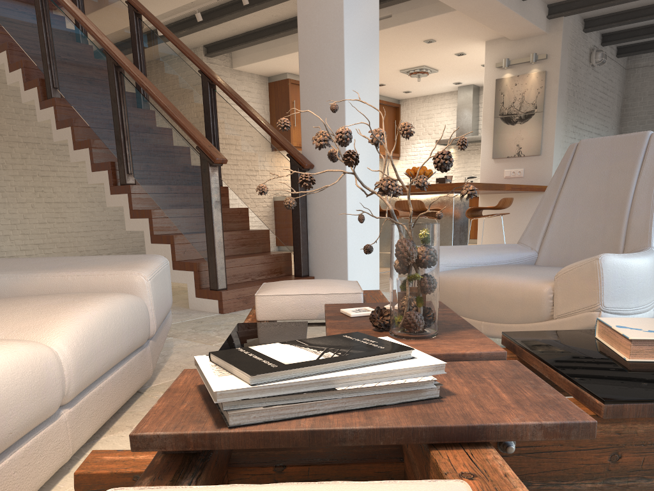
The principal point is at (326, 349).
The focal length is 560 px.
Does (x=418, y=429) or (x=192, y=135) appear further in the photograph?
(x=192, y=135)

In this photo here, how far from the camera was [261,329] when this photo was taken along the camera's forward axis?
186 cm

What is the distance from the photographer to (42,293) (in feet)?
7.19

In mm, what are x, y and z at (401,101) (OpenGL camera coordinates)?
(1513, 5025, -11320)

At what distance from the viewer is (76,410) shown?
1578 millimetres

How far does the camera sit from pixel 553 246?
8.78 feet

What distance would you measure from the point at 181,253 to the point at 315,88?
1619mm

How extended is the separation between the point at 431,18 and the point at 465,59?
2134 millimetres

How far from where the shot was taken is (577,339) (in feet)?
4.93

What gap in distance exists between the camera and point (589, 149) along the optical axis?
2.63m

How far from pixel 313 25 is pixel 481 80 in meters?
6.66

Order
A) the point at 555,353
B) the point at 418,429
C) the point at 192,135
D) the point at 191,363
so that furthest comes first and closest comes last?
the point at 192,135, the point at 191,363, the point at 555,353, the point at 418,429

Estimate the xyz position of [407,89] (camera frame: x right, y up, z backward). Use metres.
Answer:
(1.49, 4.83, -10.38)

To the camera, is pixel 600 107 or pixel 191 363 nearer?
pixel 191 363

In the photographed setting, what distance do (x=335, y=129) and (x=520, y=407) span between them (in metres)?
3.76

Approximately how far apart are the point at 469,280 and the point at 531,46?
248 inches

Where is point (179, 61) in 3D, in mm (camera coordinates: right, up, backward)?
(-1335, 2612, -5050)

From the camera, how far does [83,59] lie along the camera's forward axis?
4448mm

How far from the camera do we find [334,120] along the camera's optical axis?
4.19 meters

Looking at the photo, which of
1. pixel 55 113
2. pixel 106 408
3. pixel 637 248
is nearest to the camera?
pixel 106 408

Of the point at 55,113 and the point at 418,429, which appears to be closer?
the point at 418,429

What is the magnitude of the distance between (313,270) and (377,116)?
1318 millimetres

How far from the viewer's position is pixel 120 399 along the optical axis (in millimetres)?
1924
